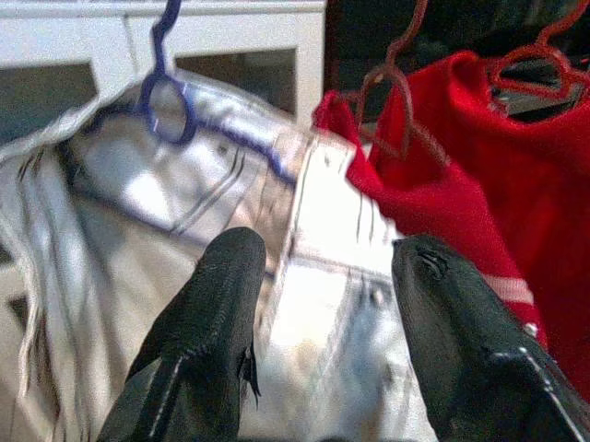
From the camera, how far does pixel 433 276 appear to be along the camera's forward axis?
0.08m

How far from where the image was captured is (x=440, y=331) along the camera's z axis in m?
0.07

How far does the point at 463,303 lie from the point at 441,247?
0.063 ft

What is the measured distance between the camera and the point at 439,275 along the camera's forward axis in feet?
0.25

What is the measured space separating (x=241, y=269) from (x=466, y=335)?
0.143 feet

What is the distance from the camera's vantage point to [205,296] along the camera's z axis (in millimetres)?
69

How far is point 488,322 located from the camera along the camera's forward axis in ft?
0.21

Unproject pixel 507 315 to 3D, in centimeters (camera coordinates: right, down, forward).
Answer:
(3.7, 1.7, 6.6)

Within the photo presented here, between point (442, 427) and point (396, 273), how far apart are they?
37 mm

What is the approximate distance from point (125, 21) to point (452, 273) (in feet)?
2.15

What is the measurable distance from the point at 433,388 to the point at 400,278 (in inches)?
1.06

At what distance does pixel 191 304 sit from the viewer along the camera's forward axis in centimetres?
6.8

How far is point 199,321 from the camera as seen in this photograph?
65mm

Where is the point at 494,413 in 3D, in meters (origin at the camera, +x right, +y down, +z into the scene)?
(0.032, 0.032, 0.061)

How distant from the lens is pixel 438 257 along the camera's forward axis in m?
0.08

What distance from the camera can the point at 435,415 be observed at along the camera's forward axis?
0.252 feet

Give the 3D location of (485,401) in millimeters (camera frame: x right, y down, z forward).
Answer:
(31, 30, 62)
